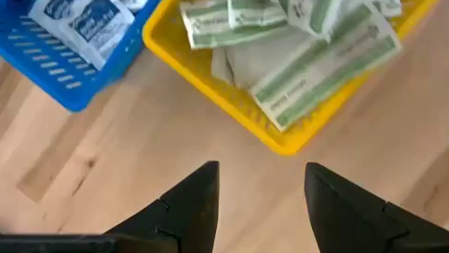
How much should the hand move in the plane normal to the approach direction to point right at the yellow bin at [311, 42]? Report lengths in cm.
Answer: 3.0 centimeters to the right, 4.3 centimeters up
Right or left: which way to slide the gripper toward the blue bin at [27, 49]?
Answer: left
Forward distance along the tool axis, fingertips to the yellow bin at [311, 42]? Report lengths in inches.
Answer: 3.0 inches
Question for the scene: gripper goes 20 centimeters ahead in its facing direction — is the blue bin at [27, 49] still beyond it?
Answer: no
